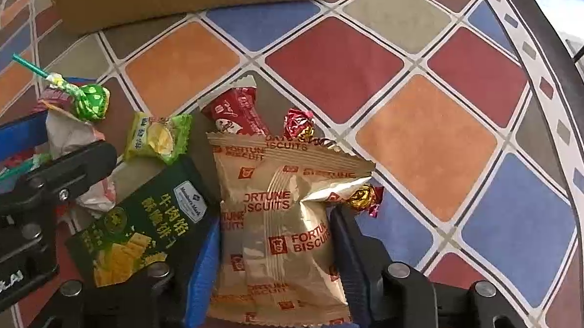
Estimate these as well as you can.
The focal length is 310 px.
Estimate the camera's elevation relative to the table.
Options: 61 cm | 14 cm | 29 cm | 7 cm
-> 14 cm
